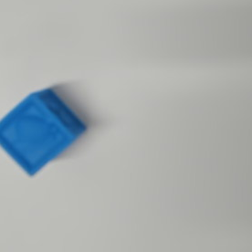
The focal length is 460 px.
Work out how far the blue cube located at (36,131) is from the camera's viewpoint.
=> The depth is 40.6 centimeters.
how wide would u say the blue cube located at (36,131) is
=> Close to 7.1 centimeters.
